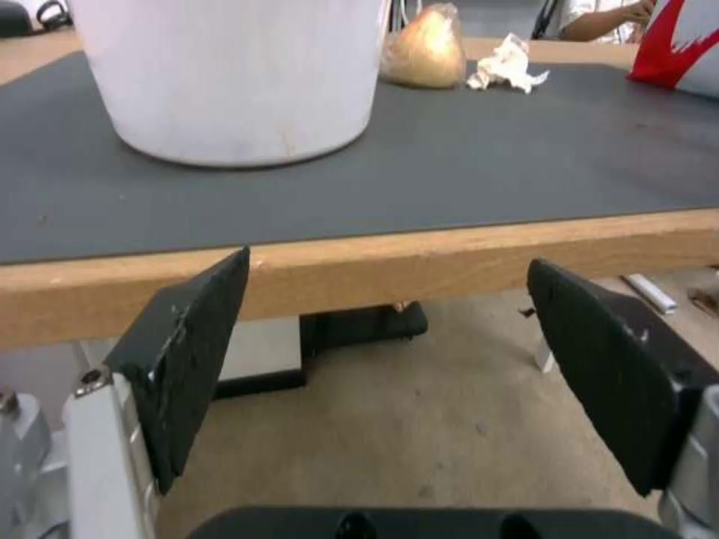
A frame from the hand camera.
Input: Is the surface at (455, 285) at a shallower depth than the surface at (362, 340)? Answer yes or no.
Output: yes
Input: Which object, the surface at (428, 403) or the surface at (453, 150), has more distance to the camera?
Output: the surface at (428, 403)
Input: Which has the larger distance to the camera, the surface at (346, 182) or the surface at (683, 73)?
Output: the surface at (683, 73)
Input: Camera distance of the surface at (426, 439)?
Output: 1013 mm
